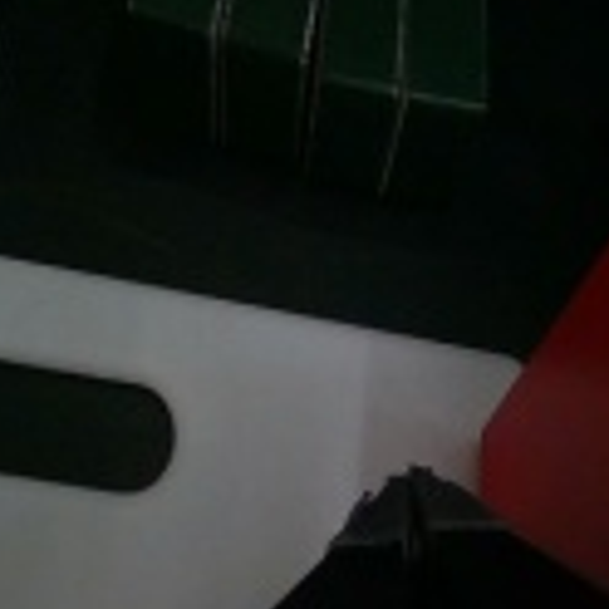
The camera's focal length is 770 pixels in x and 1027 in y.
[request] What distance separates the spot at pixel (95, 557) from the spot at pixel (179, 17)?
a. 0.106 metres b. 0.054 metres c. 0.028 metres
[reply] a.
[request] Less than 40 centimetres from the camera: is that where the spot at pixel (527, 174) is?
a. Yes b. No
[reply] a.
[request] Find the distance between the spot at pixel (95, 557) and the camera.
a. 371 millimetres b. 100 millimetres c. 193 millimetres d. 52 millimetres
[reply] c.
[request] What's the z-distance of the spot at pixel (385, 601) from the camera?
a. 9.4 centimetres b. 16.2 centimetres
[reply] a.
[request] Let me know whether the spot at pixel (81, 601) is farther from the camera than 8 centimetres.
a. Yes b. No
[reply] a.
